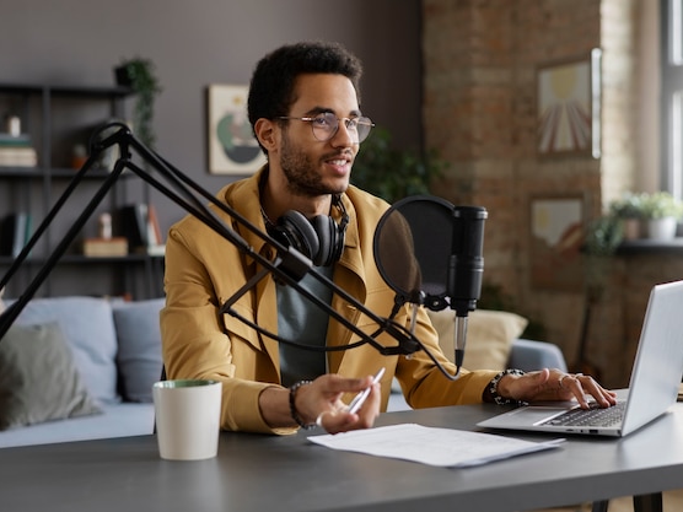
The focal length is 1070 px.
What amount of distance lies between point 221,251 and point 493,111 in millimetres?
4516

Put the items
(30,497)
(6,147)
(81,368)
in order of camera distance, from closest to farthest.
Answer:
(30,497) → (81,368) → (6,147)

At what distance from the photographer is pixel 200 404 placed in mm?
1343

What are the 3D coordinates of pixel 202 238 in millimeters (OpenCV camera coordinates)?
(-247, -30, 1885)

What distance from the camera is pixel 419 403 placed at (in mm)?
2036

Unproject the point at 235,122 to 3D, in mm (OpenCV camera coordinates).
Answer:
(-606, -764, 6080)

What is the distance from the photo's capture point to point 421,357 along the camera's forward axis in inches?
80.8

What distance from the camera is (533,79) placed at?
602 centimetres

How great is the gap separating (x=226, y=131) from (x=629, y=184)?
2242 millimetres

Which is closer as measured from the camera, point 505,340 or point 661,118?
point 505,340

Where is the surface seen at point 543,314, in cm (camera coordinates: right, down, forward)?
(113, 33, 598)

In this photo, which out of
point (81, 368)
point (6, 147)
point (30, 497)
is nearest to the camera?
point (30, 497)

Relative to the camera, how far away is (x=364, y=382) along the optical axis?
1316mm

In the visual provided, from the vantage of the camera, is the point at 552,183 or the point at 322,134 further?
the point at 552,183

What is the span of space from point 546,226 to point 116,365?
2657 millimetres

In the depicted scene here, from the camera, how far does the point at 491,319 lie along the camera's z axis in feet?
14.5

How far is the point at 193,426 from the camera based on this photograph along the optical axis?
1.35 metres

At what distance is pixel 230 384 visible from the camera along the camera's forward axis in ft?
5.36

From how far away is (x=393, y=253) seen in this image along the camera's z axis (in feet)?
4.50

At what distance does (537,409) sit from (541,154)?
14.4 feet

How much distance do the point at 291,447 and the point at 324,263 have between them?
0.57m

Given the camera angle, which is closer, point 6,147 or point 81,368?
point 81,368

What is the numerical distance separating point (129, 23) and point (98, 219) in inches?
42.8
